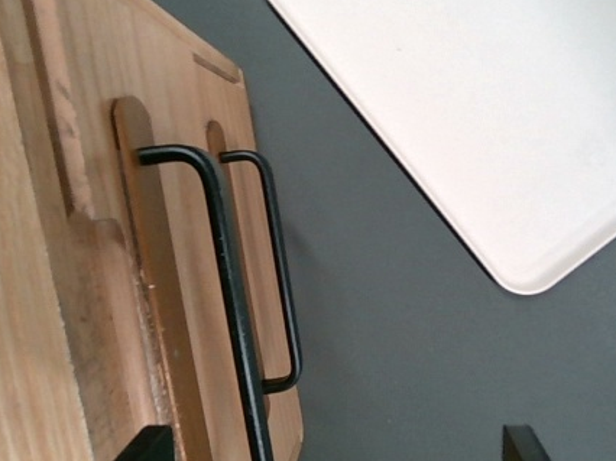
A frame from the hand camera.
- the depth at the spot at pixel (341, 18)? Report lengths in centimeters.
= 47.6
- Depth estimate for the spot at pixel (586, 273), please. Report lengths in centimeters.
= 47.4
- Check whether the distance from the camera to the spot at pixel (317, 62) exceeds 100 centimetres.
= No.
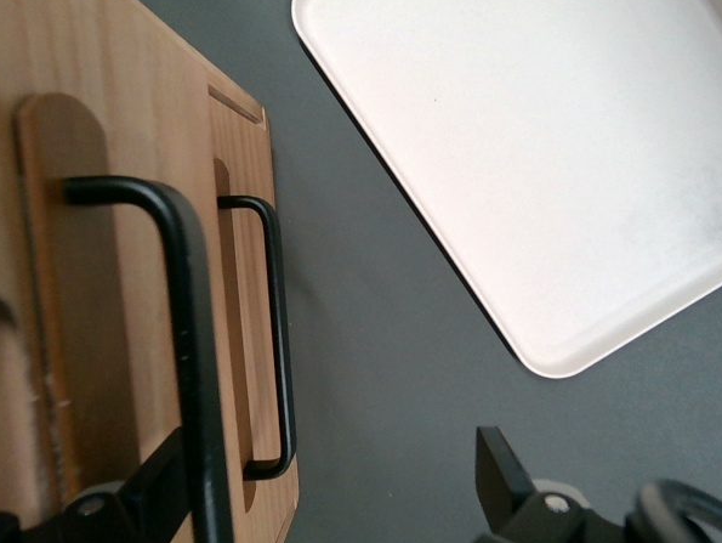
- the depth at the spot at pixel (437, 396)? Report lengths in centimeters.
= 39.6
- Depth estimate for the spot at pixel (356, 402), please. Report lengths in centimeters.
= 40.4
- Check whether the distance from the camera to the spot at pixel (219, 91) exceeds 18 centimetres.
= Yes.
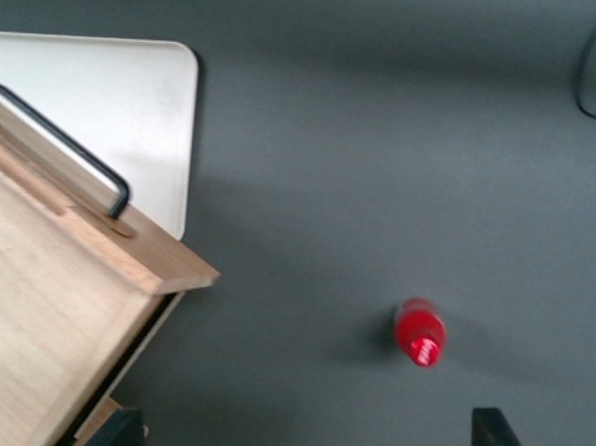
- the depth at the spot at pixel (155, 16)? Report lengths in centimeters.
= 72.5
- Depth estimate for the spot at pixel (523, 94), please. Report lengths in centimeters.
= 65.7
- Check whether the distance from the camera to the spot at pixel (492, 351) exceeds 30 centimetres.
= Yes.
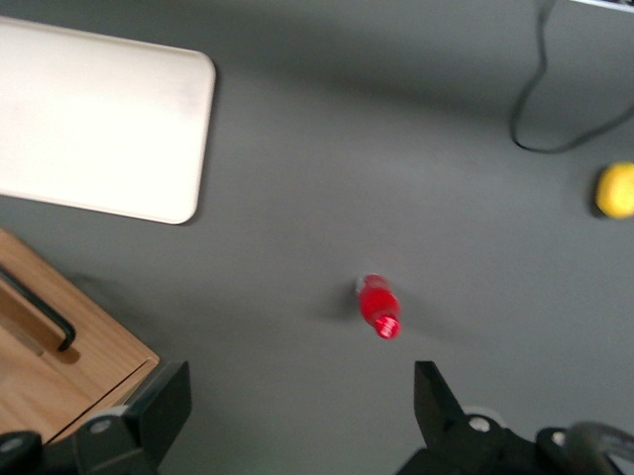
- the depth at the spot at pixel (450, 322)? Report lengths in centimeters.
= 62.6
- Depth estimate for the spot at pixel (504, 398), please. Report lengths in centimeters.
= 64.0
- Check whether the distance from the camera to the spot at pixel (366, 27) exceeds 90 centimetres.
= No.
